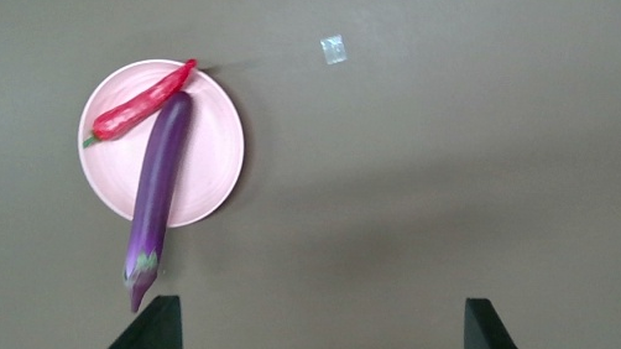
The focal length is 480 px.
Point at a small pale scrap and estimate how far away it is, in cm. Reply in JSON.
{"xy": [334, 50], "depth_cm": 56.2}
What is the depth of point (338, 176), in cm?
57.5
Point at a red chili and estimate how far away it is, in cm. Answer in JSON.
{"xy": [141, 107], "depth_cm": 55.7}
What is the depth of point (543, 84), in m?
0.552
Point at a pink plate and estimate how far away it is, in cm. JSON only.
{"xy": [214, 154], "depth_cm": 57.4}
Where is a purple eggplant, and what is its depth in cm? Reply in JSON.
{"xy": [157, 182], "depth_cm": 53.4}
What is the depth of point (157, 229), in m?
0.537
